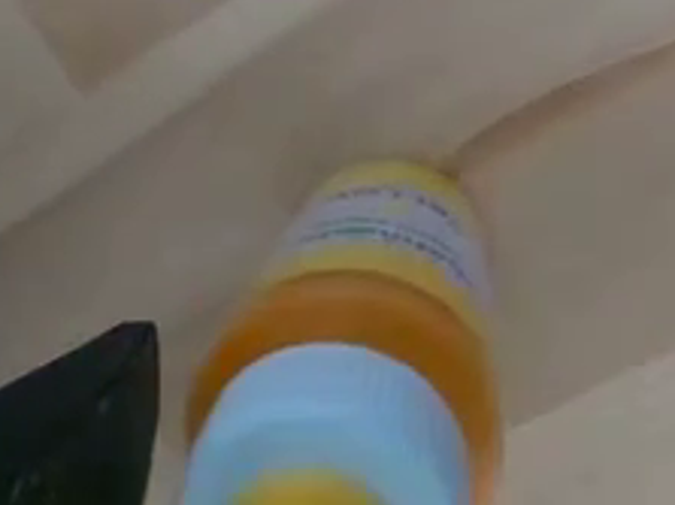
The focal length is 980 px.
the spot at pixel (582, 403) vs the upright orange bottle near (352, 367), which is further away
Answer:
the spot at pixel (582, 403)
Range to the spot at pixel (264, 225)?
Answer:
roughly 178 millimetres
how much deeper in the frame is the spot at pixel (310, 173) than the spot at pixel (334, 433)
Answer:
roughly 88 millimetres
